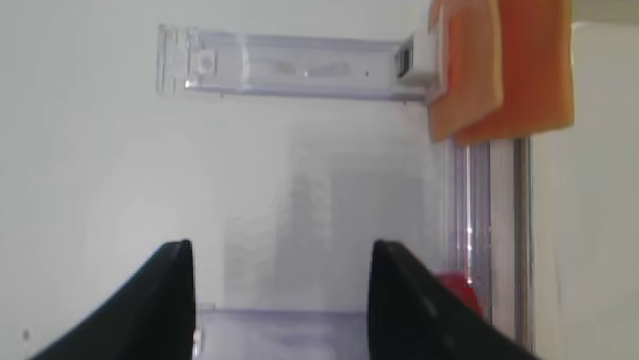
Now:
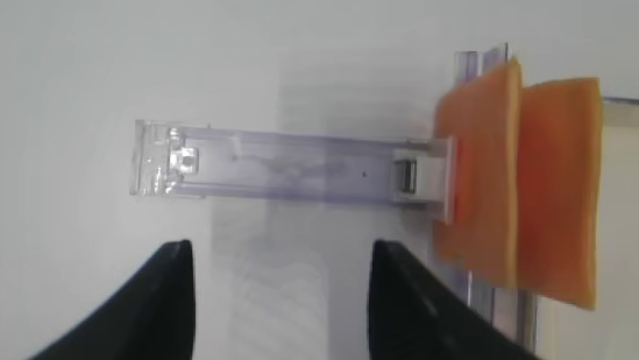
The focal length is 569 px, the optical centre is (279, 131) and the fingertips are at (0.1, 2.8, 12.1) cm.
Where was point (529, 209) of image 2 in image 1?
[513, 61]
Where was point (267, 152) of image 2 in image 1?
[278, 54]
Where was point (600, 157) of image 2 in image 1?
out of view
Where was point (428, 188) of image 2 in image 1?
[424, 60]
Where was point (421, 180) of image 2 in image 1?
[418, 55]
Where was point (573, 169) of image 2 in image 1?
[549, 11]
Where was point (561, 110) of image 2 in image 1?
out of view
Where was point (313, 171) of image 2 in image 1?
[321, 71]
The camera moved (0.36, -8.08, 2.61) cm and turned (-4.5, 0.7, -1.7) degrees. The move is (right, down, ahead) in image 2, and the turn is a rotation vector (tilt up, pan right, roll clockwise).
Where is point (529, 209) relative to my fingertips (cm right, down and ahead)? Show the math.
Match in image 1: (513, 61)
Lens distortion: small
Corrected for the turn = (513, 61) rotated by (4.5, -0.7, 1.7) degrees = (510, 23)
Disparity in y = 23 − 209 = -186 px
Pixels from centre = 23 − 131 = -108 px
Depth = (focal length × move down − pixels from centre × move ahead) / disparity = (569 × (-8.08) − (-108) × 2.61) / (-186) = (-4597.52 − (-281.88)) / (-186) = -4315.64 / (-186) = 23.2 cm
Right of the camera = (x − centre x) × depth / focal length = (529 − 279) × 23.2 / 569 = 10.2 cm
Down from the camera = (y − centre y) × depth / focal length = (209 − 131) × 23.2 / 569 = 3.2 cm
From the fingertips = (right, down, depth) − fingertips = (10.2, 3.2, 23.2) − (0.1, 2.8, 12.1) = (10.1, 0.4, 11.1) cm
Between the fingers? no
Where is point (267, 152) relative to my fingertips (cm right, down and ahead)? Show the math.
Match in image 1: (278, 54)
Lens distortion: small
Corrected for the turn = (278, 54) rotated by (4.5, -0.7, 1.7) degrees = (274, 8)
Disparity in y = 8 − 152 = -144 px
Pixels from centre = 8 − 131 = -123 px
Depth = (focal length × move down − pixels from centre × move ahead) / disparity = (569 × (-8.08) − (-123) × 2.61) / (-144) = (-4597.52 − (-321.03)) / (-144) = -4276.49 / (-144) = 29.7 cm
Right of the camera = (x − centre x) × depth / focal length = (267 − 279) × 29.7 / 569 = -0.6 cm
Down from the camera = (y − centre y) × depth / focal length = (152 − 131) × 29.7 / 569 = 1.1 cm
From the fingertips = (right, down, depth) − fingertips = (-0.6, 1.1, 29.7) − (0.1, 2.8, 12.1) = (-0.7, -1.7, 17.6) cm
Between the fingers? no
